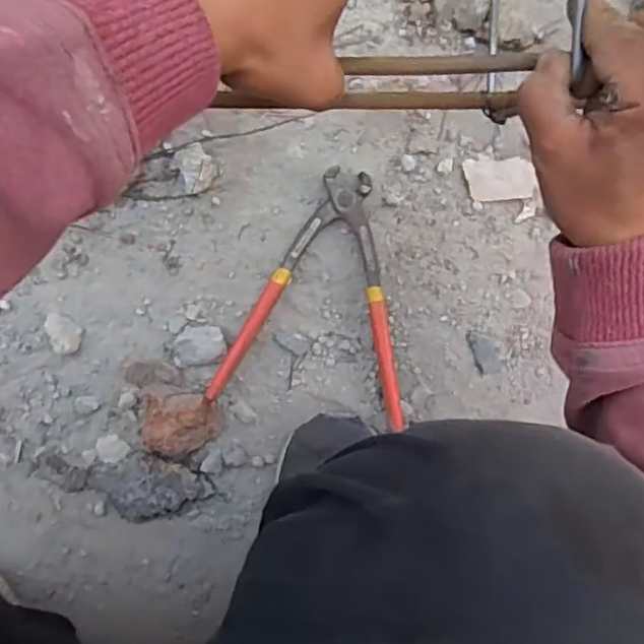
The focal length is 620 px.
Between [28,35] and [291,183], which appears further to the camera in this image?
[291,183]

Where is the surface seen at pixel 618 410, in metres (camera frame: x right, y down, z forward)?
(0.138, 0.041, 0.287)

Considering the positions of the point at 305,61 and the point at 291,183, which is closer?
the point at 305,61

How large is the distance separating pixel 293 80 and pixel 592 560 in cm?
20.2

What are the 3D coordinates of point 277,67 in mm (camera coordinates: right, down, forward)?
(-18, -101, 244)

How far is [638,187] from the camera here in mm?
245

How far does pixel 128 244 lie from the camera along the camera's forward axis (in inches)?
20.80

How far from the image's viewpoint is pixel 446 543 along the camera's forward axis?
0.529ft

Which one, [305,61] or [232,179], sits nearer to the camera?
[305,61]

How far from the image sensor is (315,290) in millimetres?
520

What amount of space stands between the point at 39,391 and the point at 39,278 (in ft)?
0.322

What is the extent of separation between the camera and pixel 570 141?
25.9 centimetres

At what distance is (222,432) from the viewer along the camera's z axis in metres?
0.533

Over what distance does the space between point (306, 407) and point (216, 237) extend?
0.163 m

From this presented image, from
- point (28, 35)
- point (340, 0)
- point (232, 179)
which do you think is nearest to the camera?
point (28, 35)

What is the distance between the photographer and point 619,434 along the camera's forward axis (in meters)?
0.286

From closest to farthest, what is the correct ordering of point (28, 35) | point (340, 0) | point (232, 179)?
1. point (28, 35)
2. point (340, 0)
3. point (232, 179)

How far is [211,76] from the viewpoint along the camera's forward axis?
0.216 m

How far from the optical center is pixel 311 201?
51.6 centimetres

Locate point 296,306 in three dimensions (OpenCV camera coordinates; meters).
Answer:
(-0.022, -0.013, 0.521)

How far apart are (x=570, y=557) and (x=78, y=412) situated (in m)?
0.475

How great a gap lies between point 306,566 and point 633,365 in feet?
0.547
